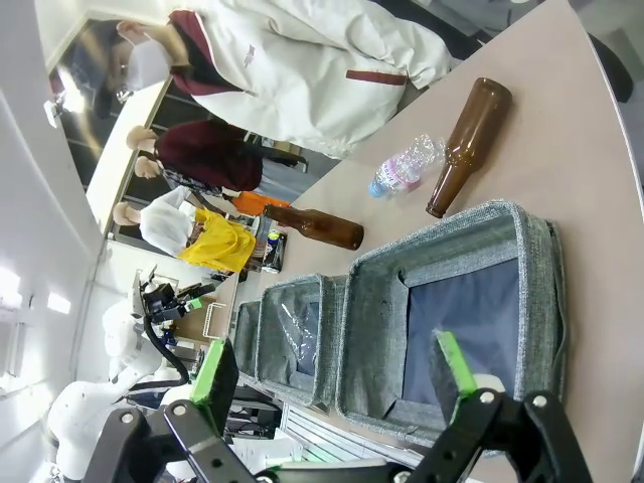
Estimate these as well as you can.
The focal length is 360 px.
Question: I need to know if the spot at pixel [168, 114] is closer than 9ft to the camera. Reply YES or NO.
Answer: NO

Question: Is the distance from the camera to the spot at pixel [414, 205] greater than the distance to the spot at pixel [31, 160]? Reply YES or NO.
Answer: NO

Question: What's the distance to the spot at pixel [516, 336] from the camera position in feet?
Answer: 1.1ft

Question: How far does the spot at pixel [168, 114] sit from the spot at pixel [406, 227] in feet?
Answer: 17.5ft

